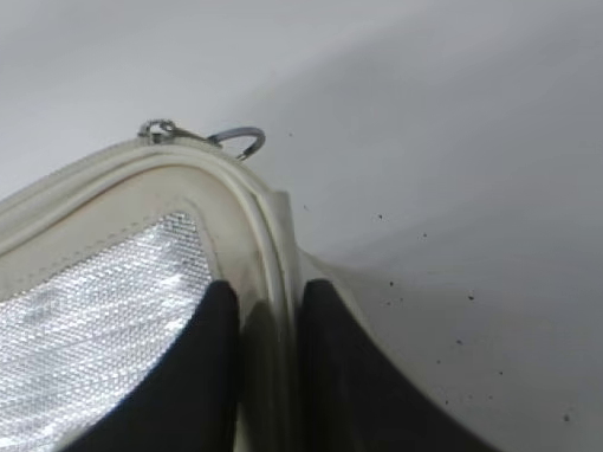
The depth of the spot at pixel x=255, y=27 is 29.0 cm.
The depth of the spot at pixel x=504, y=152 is 23.2 cm.
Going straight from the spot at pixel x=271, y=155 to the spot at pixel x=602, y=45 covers 14.1 cm.
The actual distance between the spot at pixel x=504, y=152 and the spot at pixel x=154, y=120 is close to 16.2 cm.
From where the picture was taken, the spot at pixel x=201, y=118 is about 28.2 cm away.
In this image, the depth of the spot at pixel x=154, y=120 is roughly 28.2 cm.
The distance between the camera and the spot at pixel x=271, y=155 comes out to 26.4 cm.
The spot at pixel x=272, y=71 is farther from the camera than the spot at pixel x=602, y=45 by 4.5 cm.
